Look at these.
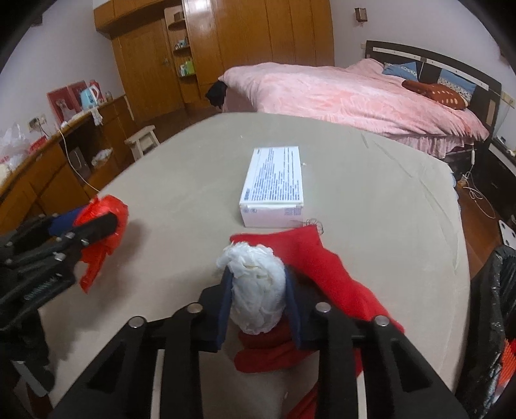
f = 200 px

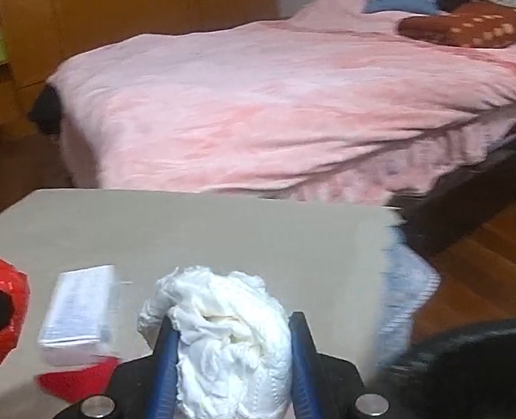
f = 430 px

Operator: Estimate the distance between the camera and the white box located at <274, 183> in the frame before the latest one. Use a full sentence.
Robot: The white box located at <274, 183> in the frame before the latest one sits 18.0 centimetres from the camera.
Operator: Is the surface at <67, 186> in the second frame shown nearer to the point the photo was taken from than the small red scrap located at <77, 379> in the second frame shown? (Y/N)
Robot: N
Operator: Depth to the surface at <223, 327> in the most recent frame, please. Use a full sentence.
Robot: The surface at <223, 327> in the most recent frame sits 10.6 centimetres from the camera.
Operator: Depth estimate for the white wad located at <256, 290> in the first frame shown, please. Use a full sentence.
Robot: The range from the camera to the white wad located at <256, 290> in the first frame shown is 10.3 centimetres.
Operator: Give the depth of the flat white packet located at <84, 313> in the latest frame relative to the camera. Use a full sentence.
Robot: The flat white packet located at <84, 313> in the latest frame appears at a camera distance of 34.5 centimetres.
